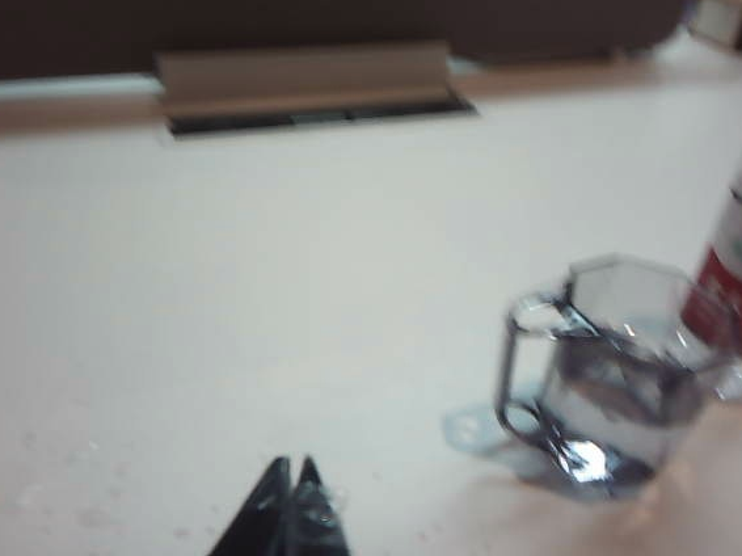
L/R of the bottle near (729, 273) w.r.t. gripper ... right
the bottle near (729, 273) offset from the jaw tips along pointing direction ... 23.9cm
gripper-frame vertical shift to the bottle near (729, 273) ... down by 10.8cm
